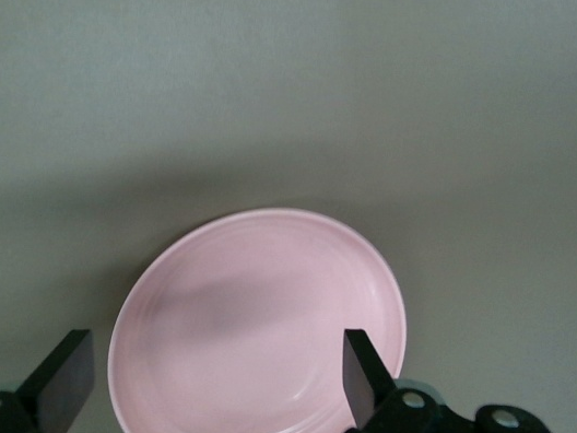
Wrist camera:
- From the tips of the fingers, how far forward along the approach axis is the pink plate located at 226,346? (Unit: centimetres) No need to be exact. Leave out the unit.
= 12
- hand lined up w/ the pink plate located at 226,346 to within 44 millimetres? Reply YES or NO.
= NO
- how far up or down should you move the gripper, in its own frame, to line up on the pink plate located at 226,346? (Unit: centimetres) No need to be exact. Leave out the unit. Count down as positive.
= 6
